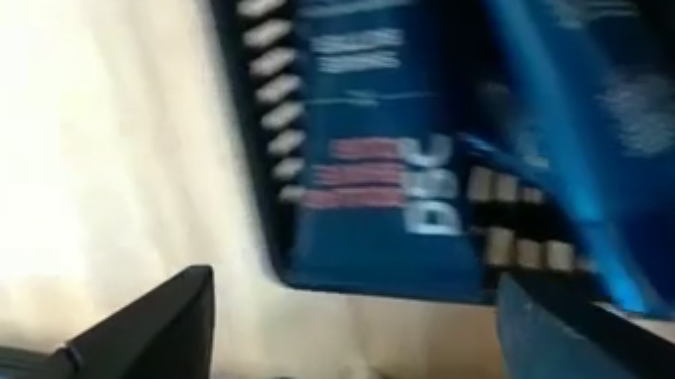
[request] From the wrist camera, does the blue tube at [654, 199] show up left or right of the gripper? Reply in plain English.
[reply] In the photo, the blue tube at [654, 199] is found to the right of the gripper.
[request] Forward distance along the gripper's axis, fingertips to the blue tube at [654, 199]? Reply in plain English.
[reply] Depth-wise, along the approach, the blue tube at [654, 199] lies in front of the fingers by 1.2 cm.
